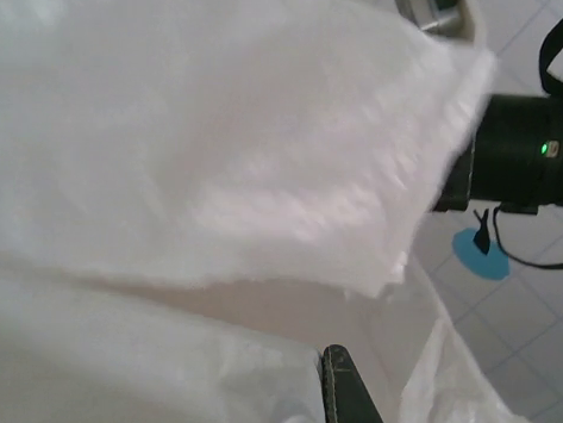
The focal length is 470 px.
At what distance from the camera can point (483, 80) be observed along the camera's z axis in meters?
0.19

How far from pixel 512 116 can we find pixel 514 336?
18.96 inches

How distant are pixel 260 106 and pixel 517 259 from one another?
48.2 cm

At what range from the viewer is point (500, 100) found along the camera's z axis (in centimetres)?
21.6

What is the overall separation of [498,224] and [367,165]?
433 millimetres

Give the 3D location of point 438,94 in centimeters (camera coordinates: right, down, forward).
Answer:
(6.6, -4.9, 18.9)

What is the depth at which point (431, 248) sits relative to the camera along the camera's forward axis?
0.60m

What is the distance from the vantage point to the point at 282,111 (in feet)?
0.66

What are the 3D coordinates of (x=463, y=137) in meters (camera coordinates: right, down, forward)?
(0.076, -0.031, 0.188)

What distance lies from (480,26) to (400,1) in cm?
4.4

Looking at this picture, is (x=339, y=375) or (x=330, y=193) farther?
(x=330, y=193)

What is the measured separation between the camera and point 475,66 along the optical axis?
0.19m

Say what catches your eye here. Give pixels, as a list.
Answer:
- film [175,161]

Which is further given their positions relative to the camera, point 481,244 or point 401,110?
point 481,244

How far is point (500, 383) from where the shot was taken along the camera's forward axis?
622 millimetres

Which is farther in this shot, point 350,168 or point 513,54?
point 513,54

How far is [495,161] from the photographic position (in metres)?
0.21

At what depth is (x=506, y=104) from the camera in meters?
0.21
